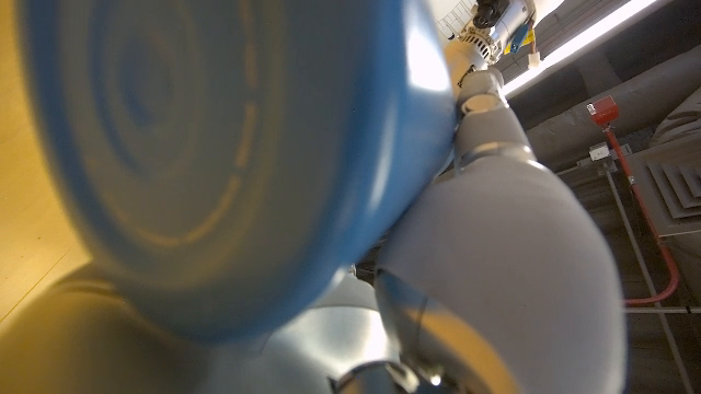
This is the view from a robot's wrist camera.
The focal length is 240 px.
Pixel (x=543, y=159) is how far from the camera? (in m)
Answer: Its depth is about 2.537 metres.
